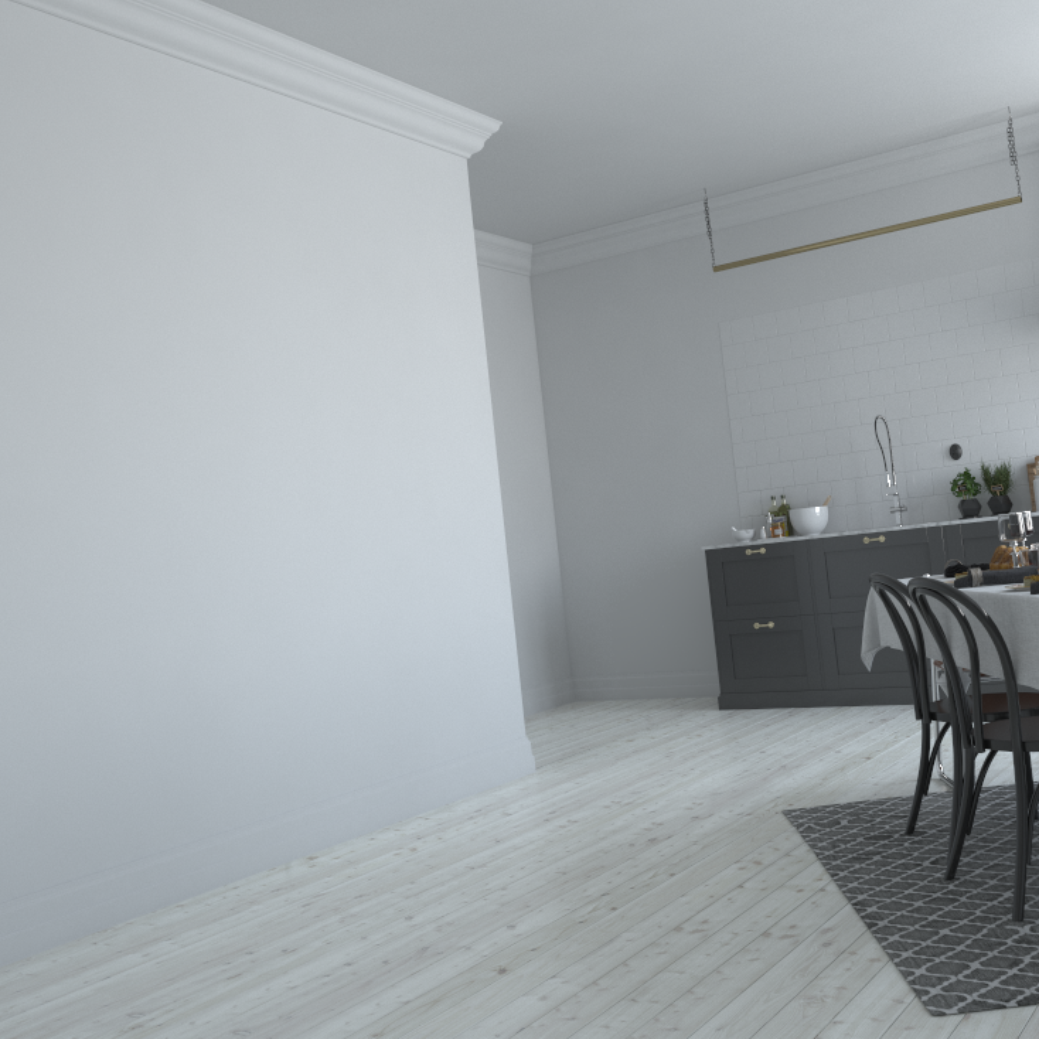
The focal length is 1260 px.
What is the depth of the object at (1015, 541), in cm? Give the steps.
Opposite edges: (1011, 511), (1015, 567)
True size ≈ 18.3 cm
Size in the image = √((1015 − 1011)² + (567 − 511)²) = 56 px
Distance = focal length × true size / size in the image = 1260 × 18.3 / 56 = 411.8 cm
